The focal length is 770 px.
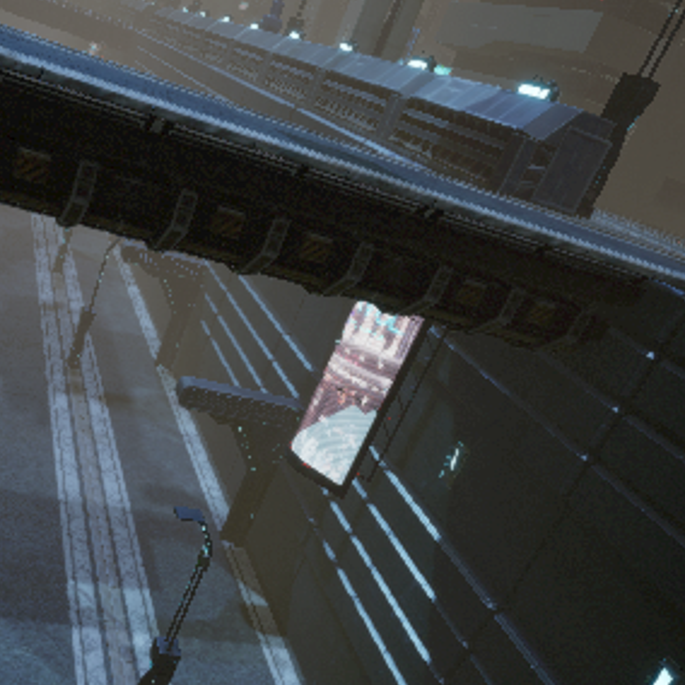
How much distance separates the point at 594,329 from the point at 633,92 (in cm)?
743

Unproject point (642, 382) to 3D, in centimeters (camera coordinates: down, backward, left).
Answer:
(68, -1310, -441)

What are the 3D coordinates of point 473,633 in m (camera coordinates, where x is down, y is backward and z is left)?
(5.31, -14.48, -2.27)

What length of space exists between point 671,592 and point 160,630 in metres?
11.6

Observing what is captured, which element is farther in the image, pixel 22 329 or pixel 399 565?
pixel 22 329

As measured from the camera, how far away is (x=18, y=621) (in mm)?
16265

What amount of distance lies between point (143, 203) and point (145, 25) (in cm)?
5996

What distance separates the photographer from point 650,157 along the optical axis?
123 feet

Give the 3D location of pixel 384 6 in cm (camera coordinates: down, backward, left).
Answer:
(-1253, -3108, -124)

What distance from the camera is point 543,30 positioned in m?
36.6

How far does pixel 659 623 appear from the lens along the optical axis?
467 inches

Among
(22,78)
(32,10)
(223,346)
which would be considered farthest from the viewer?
(32,10)

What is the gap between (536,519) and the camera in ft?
46.5

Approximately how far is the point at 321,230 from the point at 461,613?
7.78 m

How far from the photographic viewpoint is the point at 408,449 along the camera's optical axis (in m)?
17.7

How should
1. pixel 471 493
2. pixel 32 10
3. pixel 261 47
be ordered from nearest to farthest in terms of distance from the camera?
1. pixel 471 493
2. pixel 261 47
3. pixel 32 10

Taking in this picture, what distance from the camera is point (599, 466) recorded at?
13.2m

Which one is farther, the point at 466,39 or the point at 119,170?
the point at 466,39

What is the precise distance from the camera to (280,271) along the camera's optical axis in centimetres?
1132

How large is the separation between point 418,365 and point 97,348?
18473mm

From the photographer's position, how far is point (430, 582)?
15974 millimetres

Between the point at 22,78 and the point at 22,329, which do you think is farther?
the point at 22,329

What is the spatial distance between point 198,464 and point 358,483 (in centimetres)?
952
